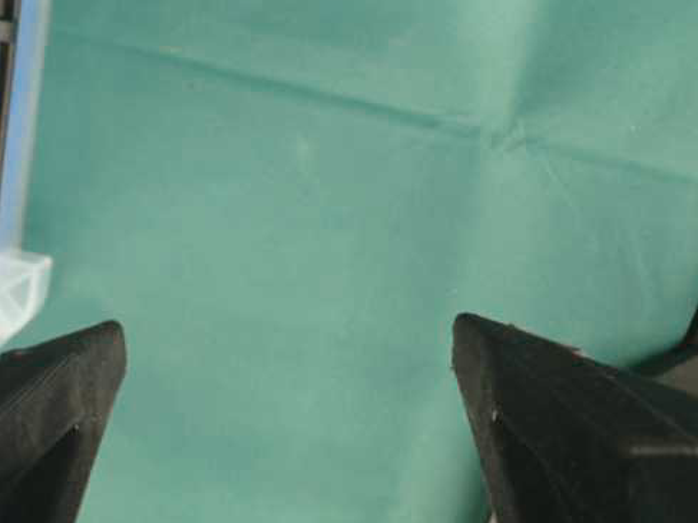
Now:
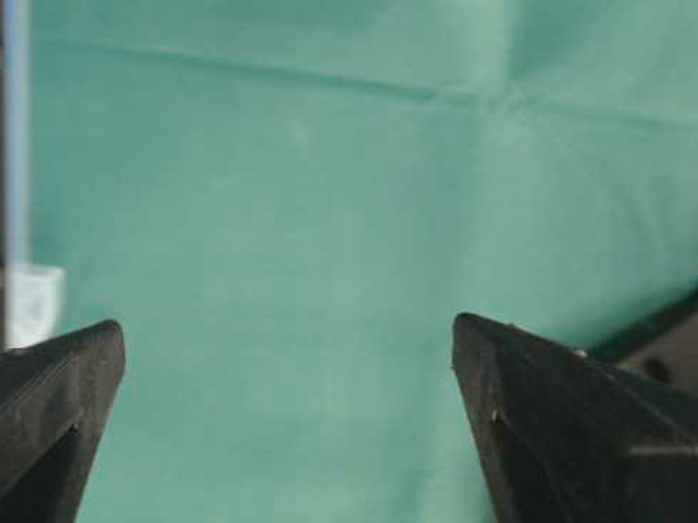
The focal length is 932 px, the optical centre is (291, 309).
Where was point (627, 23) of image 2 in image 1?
[634, 72]
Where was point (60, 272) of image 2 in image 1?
[50, 262]
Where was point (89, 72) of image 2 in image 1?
[102, 67]
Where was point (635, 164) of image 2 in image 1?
[631, 212]
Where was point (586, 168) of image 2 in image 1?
[583, 211]
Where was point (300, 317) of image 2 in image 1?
[285, 331]
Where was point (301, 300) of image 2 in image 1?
[288, 314]
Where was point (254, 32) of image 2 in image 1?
[267, 44]
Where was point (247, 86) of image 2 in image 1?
[255, 97]
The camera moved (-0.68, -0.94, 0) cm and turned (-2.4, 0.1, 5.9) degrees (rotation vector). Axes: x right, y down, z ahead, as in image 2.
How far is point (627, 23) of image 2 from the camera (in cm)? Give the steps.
Match in image 1: (634, 72)
Lens distortion: small
Without the rotation = (634, 72) rotated by (2.4, -0.1, -5.9) degrees = (608, -4)
Parallax in y = -4 − 23 = -27 px
Pixels from centre = -4 − 309 = -313 px
Depth = (focal length × move down − pixels from centre × move ahead) / parallax = (932 × (-0.94) − (-313) × 0) / (-27) = (-876.08 − 0) / (-27) = -876.08 / (-27) = 32.4 cm
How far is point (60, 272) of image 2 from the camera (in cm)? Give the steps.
Match in image 1: (50, 262)
Lens distortion: small
Without the rotation = (50, 262) rotated by (2.4, -0.1, -5.9) degrees = (42, 248)
Parallax in y = 248 − 272 = -24 px
Pixels from centre = 248 − 309 = -61 px
Depth = (focal length × move down − pixels from centre × move ahead) / parallax = (932 × (-0.94) − (-61) × 0) / (-24) = (-876.08 − 0) / (-24) = -876.08 / (-24) = 36.5 cm
